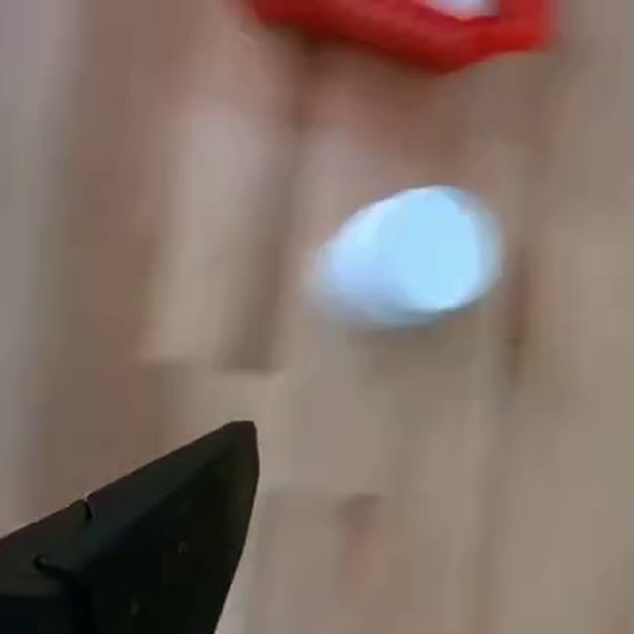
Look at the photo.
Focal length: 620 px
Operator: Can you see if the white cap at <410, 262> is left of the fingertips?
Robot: yes
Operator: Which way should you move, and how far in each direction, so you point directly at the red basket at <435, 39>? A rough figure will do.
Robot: 0 inches to the left; 3 inches up
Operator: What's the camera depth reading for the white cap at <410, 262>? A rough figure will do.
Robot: ~7 inches
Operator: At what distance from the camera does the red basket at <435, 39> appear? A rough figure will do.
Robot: ~9 inches
